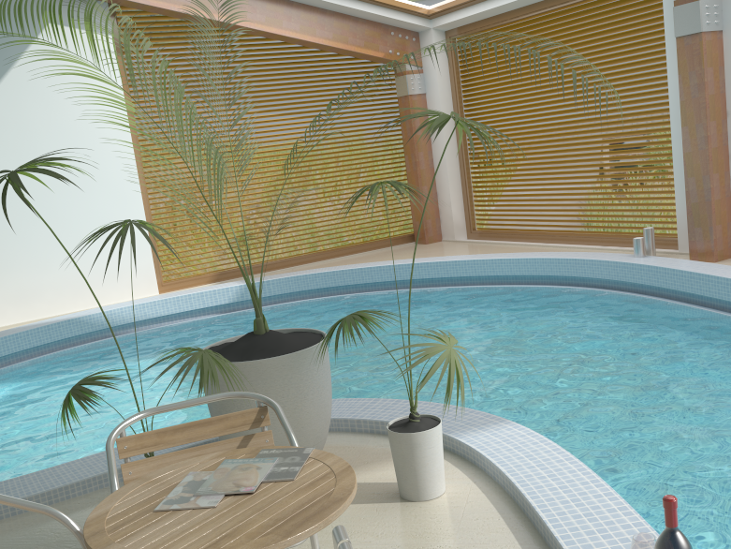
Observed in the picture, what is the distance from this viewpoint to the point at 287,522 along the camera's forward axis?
1949mm

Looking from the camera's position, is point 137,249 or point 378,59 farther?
point 378,59

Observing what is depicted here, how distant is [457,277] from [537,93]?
2.77m

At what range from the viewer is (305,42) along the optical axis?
37.1 ft

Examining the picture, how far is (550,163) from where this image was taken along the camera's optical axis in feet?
36.0

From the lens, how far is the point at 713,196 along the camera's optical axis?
8054 millimetres

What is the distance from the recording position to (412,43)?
12.1 meters

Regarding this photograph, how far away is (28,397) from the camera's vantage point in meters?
7.44

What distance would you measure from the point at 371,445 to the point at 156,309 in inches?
241

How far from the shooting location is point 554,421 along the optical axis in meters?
5.13

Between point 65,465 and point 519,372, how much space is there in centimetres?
331

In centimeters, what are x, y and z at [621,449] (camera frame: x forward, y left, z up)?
(456, -141, -97)

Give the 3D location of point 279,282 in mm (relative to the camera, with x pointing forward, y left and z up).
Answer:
(10421, 1080, -101)

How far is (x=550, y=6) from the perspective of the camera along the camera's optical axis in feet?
33.1

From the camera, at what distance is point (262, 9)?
10.9 meters

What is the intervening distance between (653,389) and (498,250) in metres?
5.48

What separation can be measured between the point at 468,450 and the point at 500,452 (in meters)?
0.20

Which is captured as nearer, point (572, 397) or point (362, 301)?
point (572, 397)

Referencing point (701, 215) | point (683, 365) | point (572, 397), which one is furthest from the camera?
point (701, 215)

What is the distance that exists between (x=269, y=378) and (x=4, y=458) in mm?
2938

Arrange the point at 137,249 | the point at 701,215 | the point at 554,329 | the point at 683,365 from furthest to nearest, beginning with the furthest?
the point at 137,249
the point at 701,215
the point at 554,329
the point at 683,365

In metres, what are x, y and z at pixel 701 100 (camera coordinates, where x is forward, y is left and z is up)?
(7.94, -3.20, 1.65)

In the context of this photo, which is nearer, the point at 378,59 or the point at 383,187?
the point at 383,187
